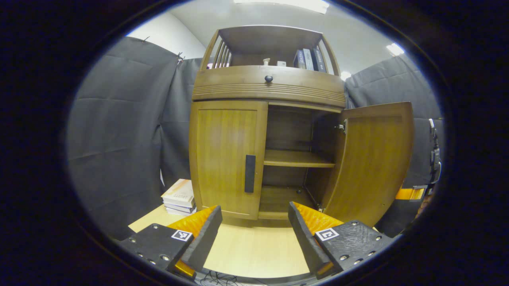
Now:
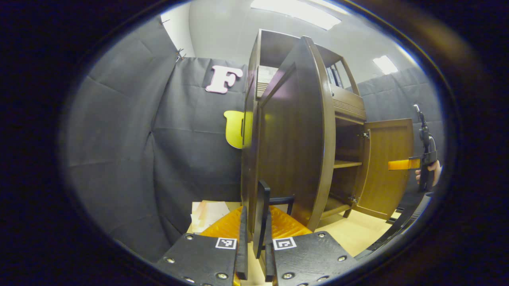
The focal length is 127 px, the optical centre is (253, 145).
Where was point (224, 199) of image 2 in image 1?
hidden
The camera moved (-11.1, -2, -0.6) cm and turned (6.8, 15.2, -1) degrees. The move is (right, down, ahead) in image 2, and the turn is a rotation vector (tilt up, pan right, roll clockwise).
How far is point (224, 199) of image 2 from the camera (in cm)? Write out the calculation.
Same point in image 1: hidden, so can't triangulate
Depth by eye: about 68.4 cm
